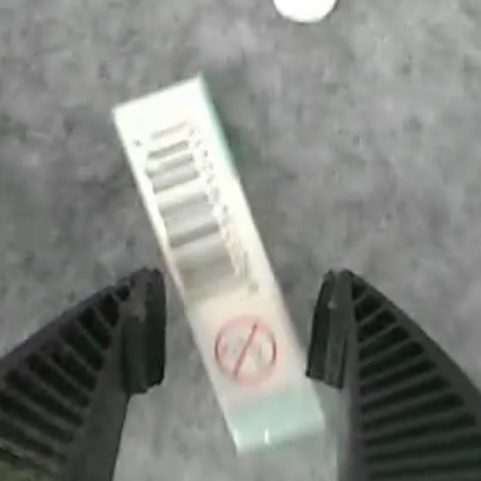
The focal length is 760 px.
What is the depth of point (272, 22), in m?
0.14
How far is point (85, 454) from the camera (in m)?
0.09
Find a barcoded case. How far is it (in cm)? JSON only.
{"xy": [208, 245], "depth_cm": 12.2}
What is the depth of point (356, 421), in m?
0.09
